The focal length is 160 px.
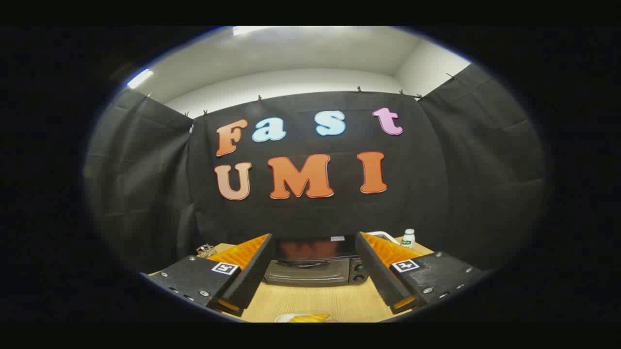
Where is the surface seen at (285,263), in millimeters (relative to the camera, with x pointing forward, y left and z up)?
(438, 90, -303)

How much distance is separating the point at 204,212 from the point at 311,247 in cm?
91.0

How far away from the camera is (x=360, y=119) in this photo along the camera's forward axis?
928mm

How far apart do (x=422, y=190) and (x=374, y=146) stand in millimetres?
474

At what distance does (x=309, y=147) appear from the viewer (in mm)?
933

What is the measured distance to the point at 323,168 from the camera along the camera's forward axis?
921 millimetres

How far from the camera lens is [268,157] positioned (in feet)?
3.115

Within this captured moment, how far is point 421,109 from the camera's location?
89.2 cm

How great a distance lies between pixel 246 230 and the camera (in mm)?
952

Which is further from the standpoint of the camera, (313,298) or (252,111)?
(252,111)

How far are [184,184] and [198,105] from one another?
1083 millimetres

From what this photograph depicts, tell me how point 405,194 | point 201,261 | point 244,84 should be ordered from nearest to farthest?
point 201,261
point 405,194
point 244,84

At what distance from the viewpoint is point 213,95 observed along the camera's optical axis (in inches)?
47.66

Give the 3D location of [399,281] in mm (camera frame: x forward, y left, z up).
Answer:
(61, -48, -65)

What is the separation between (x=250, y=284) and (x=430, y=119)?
54.15 inches

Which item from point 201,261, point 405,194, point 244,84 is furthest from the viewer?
point 244,84

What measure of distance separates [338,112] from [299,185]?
594 mm

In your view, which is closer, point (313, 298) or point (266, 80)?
point (313, 298)

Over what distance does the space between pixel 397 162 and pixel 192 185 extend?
58.16 inches

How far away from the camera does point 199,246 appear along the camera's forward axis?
2.876ft

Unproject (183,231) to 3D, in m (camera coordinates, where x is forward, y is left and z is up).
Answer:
(0.794, 0.944, -0.424)

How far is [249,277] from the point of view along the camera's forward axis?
0.077 metres

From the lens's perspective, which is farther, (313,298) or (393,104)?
(393,104)
